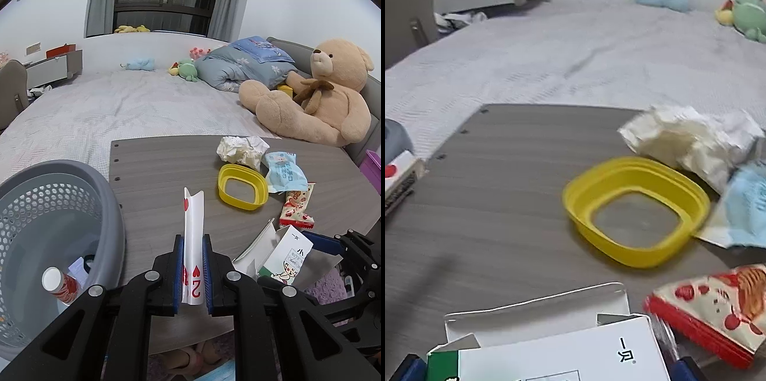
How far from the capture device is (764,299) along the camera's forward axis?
0.428 feet

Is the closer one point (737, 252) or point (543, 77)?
point (737, 252)

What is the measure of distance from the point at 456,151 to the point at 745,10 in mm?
1290

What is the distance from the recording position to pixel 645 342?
0.11 m

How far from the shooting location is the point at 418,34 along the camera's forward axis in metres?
1.26

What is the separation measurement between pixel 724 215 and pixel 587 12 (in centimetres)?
136.8

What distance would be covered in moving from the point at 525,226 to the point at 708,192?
11.9 centimetres

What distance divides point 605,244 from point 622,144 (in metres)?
0.12

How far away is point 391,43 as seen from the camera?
129.4cm

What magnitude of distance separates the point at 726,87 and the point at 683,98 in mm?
132

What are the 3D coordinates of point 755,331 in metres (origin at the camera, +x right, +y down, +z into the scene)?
(0.070, 0.050, 0.116)

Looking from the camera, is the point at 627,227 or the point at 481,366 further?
the point at 627,227

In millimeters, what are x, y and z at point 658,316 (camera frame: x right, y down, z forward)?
(32, 47, 129)

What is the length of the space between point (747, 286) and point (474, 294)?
0.425ft

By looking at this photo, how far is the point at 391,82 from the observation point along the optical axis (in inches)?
32.98

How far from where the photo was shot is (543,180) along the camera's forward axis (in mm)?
242

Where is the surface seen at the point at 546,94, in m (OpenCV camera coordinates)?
(-0.048, -0.172, 0.620)

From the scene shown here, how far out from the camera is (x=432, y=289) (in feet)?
0.57

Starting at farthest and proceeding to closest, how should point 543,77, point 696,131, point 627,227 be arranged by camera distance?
point 543,77, point 696,131, point 627,227

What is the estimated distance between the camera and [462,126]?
0.33 m

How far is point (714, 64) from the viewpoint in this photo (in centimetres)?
78.0

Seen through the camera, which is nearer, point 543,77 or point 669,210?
point 669,210

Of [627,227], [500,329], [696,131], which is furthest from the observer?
[696,131]
